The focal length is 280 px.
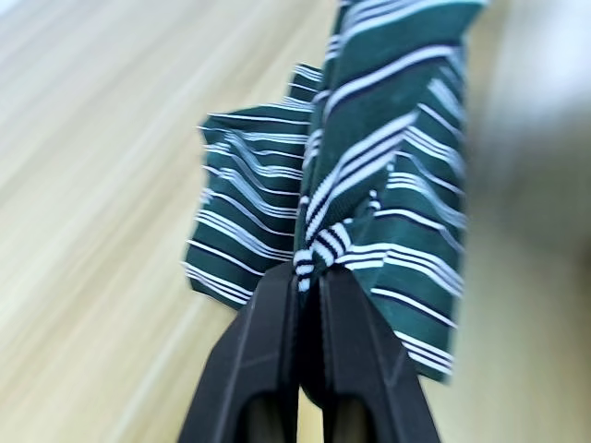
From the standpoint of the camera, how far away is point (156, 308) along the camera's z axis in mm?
194

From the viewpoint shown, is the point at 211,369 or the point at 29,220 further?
the point at 29,220

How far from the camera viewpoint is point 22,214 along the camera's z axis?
0.843ft

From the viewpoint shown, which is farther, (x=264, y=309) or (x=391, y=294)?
(x=391, y=294)

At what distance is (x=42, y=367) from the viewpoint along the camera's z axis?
185mm

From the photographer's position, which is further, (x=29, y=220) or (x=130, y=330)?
(x=29, y=220)

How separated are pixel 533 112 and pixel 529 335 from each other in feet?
0.634

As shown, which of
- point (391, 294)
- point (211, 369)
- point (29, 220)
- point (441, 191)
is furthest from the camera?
point (29, 220)

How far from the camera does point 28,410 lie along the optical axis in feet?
0.568

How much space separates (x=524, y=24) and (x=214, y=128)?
0.347 metres

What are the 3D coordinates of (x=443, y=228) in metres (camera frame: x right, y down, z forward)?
(0.091, -0.007, 0.178)

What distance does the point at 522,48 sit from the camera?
0.276m

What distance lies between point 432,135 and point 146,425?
0.278m

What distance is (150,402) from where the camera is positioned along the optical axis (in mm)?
167

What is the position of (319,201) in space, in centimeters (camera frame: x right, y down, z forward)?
(0.6, -1.2, 8.4)

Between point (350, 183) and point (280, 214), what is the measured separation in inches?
4.52

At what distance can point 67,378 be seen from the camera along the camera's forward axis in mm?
180

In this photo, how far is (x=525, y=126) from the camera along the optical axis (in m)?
0.229

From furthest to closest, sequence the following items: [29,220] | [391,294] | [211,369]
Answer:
[29,220], [391,294], [211,369]

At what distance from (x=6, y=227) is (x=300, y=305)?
0.323 metres

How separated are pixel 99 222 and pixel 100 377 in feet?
0.416

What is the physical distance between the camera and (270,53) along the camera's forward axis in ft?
1.049

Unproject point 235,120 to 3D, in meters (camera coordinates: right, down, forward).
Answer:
(-0.060, -0.111, 0.260)
